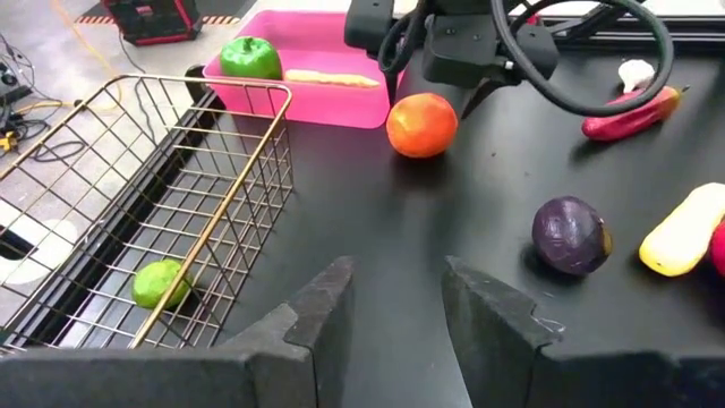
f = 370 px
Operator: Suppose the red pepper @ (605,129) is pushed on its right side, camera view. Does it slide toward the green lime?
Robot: Yes.
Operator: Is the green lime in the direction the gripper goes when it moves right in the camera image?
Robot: No.
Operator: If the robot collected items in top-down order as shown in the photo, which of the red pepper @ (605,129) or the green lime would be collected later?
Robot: The green lime.
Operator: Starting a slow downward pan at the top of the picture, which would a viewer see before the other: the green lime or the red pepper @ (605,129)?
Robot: The red pepper.
